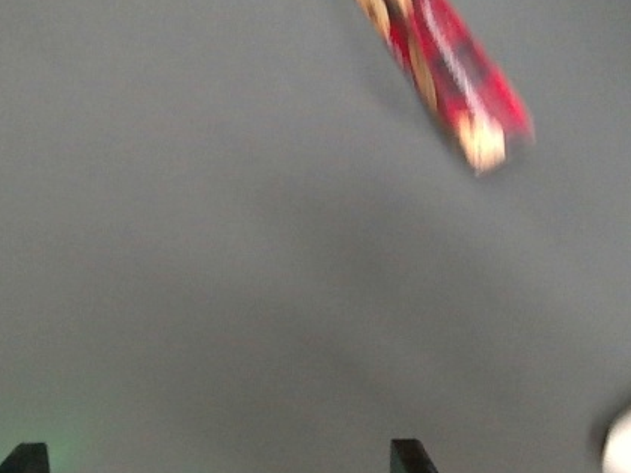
distance camera to the box seen at [413, 23]: 40.6 centimeters
range the spot at [235, 440] to the spot at [592, 377]: 32.7 centimeters
the spot at [231, 327] depth from viewpoint: 53.1 centimeters
the spot at [291, 106] z distance from camera: 46.3 centimeters
less depth (the spot at [235, 440] vs the spot at [588, 104]): the spot at [588, 104]
camera-to-spot at [417, 422] distance: 53.7 centimeters
distance from camera to the spot at [0, 374]: 58.4 centimeters
measured distance the box seen at [413, 23] to the spot at [588, 104]: 14.1 centimeters
